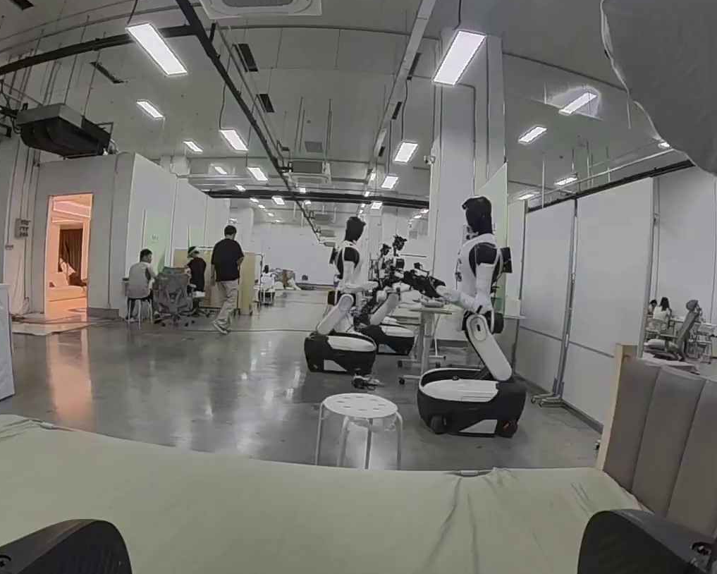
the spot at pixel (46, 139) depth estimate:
5.24 m
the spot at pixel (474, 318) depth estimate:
2.58 m
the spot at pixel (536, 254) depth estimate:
3.94 m
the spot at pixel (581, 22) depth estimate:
4.66 m
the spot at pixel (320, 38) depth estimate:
6.29 m
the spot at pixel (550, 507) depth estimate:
0.80 m
